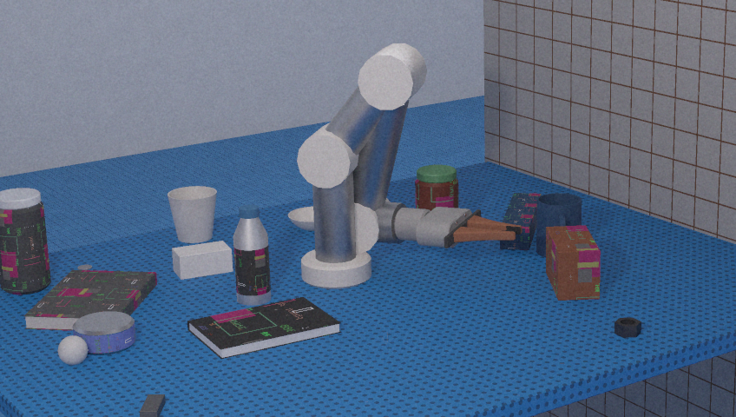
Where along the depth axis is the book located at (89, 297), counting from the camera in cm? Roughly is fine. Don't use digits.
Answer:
Two hundred twenty centimetres.
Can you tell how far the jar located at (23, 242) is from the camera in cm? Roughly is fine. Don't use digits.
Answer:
Two hundred twenty-five centimetres.
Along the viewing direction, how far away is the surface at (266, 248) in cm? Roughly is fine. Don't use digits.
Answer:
Two hundred nineteen centimetres.
